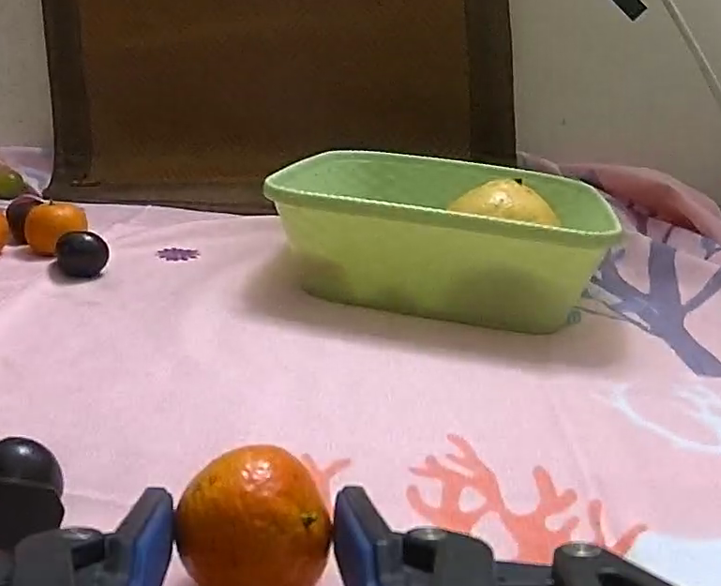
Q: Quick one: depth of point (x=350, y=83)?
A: Approx. 0.531 m
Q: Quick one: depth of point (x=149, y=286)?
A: Approx. 0.337 m
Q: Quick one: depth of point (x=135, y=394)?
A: Approx. 0.238 m
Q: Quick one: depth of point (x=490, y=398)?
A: Approx. 0.257 m
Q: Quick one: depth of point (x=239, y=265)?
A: Approx. 0.370 m
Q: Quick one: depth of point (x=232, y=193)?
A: Approx. 0.514 m
